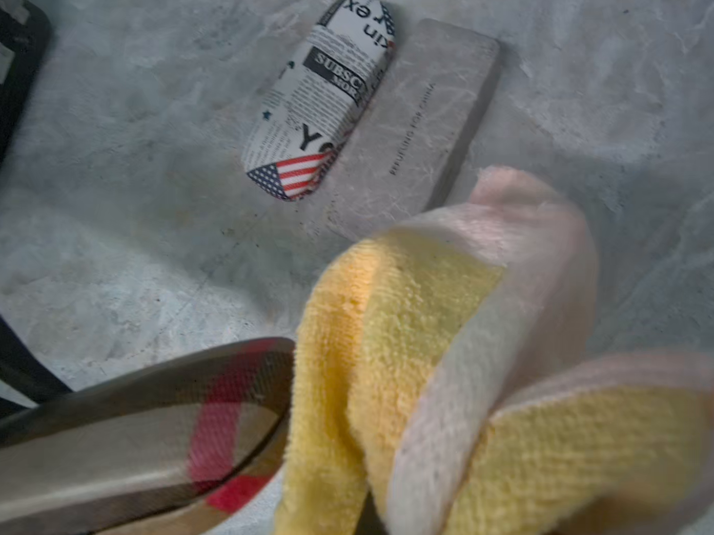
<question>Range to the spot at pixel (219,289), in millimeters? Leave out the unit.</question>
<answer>310</answer>
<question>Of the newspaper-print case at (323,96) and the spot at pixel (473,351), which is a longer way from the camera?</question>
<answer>newspaper-print case at (323,96)</answer>
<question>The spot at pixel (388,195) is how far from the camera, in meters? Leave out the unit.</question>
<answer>0.240</answer>
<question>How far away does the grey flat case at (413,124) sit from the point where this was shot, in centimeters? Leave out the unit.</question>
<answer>24.3</answer>
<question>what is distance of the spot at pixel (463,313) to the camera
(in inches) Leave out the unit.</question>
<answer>3.1</answer>
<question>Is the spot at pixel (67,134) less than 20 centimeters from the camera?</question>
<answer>No.</answer>
